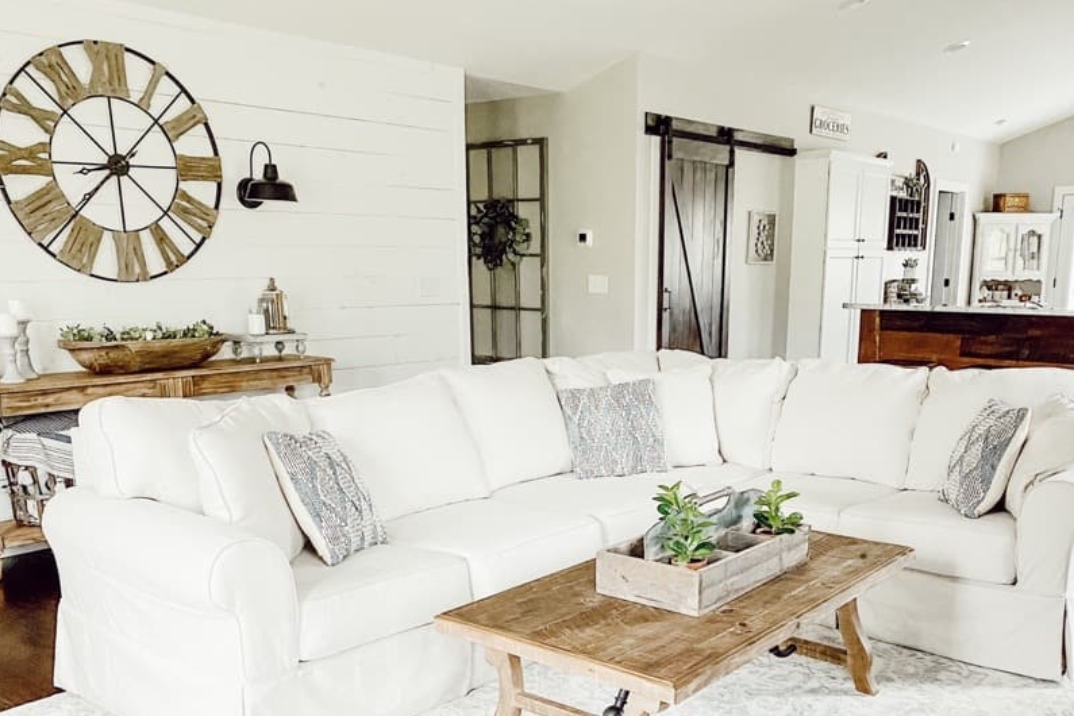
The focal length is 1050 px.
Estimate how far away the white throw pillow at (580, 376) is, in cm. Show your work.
Endpoints: (550, 378), (604, 373)
Real span ≈ 22.8 cm
Span in the image = √((604 − 550)² + (378 − 373)²) = 54 px
Depth = focal length × real span / span in the image = 1050 × 22.8 / 54 = 443.3 cm
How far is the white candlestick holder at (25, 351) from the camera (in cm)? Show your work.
Endpoints: (19, 315), (28, 379)
Real span ≈ 27.4 cm
Span in the image = √((28 − 19)² + (379 − 315)²) = 65 px
Depth = focal length × real span / span in the image = 1050 × 27.4 / 65 = 442.6 cm
